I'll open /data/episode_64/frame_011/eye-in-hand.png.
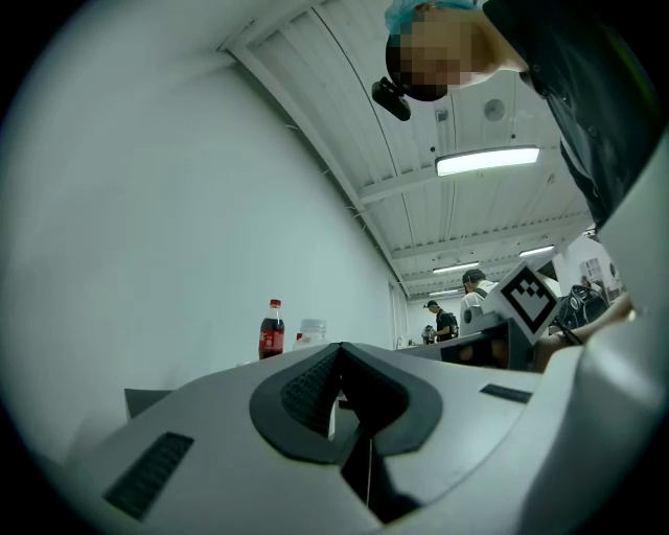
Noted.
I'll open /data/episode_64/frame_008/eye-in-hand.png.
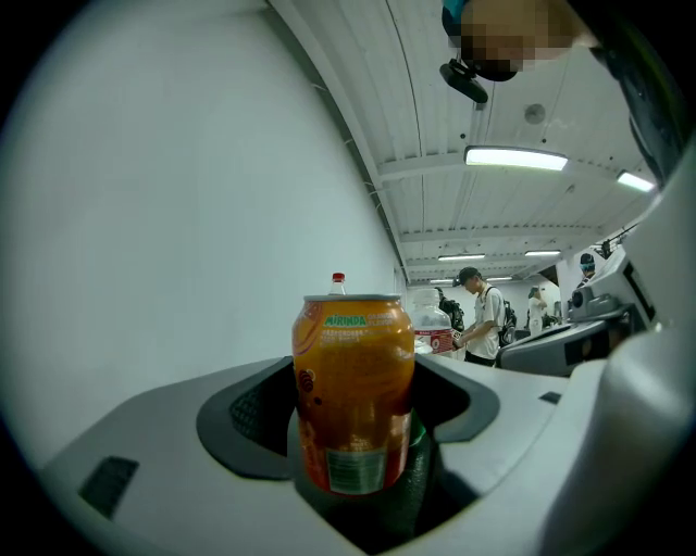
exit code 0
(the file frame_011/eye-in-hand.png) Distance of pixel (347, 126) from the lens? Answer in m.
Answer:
1.20 m
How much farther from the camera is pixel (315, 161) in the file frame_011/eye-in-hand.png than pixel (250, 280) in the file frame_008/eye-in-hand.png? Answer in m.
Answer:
0.96 m
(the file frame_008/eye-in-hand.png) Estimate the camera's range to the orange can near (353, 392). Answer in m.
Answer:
0.05 m
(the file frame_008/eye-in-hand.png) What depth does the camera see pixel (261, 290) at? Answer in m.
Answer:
0.51 m
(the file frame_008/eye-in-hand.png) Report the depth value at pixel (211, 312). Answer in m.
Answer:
0.35 m
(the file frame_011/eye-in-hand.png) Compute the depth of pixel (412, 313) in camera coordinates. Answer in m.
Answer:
4.62 m
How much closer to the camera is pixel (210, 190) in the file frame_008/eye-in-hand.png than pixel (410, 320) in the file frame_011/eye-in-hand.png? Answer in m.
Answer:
4.25 m
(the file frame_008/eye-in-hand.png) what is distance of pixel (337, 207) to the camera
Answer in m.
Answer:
1.11 m
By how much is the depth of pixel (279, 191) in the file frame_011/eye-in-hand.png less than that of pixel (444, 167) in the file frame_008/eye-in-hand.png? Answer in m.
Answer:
0.50 m
